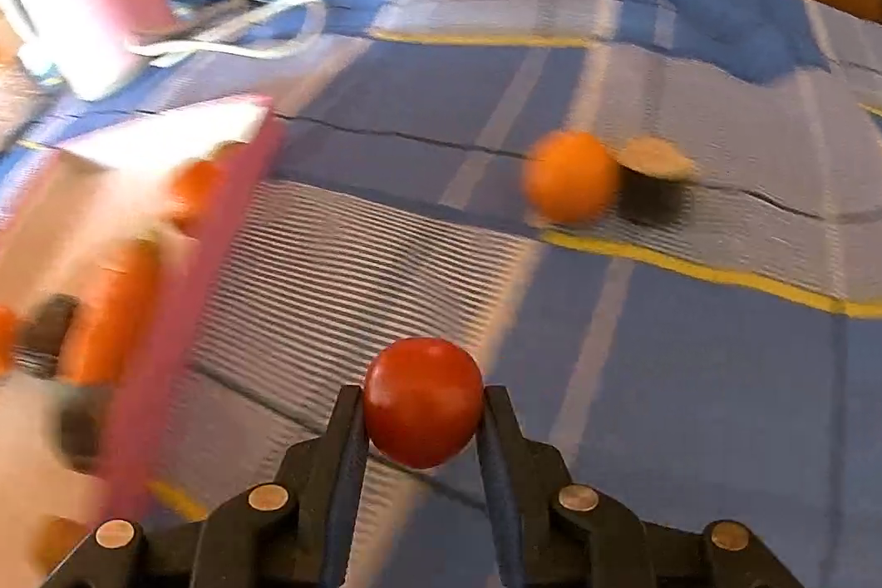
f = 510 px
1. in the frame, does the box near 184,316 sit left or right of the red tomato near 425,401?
left
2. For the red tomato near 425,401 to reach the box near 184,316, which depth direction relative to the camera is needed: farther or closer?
farther
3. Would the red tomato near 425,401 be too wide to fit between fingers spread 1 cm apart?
yes
